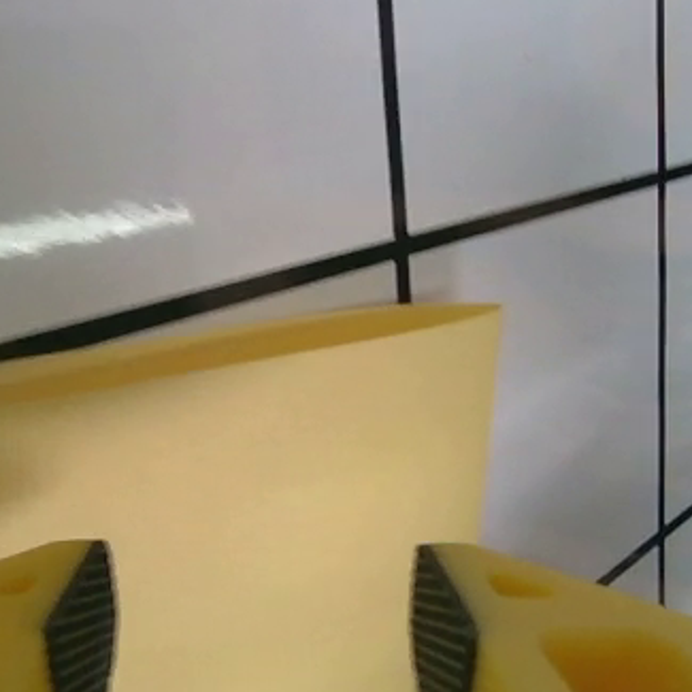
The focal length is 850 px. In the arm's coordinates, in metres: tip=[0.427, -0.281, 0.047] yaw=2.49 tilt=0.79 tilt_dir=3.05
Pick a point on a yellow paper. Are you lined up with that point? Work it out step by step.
Yellow paper: pixel (262, 471)
Where the gripper would land, going straight down: (123, 508)
Offset right in the image ≈ 0.025 m
Offset up in the image ≈ 0.000 m
Image right, in the arm's axes = (cos(yaw), sin(yaw)) = (cos(2.49), sin(2.49)) = (-0.795, 0.606)
Image up, in the arm's axes = (-sin(yaw), cos(yaw)) = (-0.606, -0.795)
Move = offset right × image right + offset up × image up = 0.025 × (-0.795, 0.606) + 0.000 × (-0.606, -0.795) = (-0.020, 0.015) m
Target = tip + move = (0.427, -0.281) + (-0.020, 0.015) = (0.407, -0.266) m
Distance to move = √((-0.020)² + 0.015²) = 0.025 m
Lined up (within 0.02 m)? 0.025 ≥ 0.02, so no
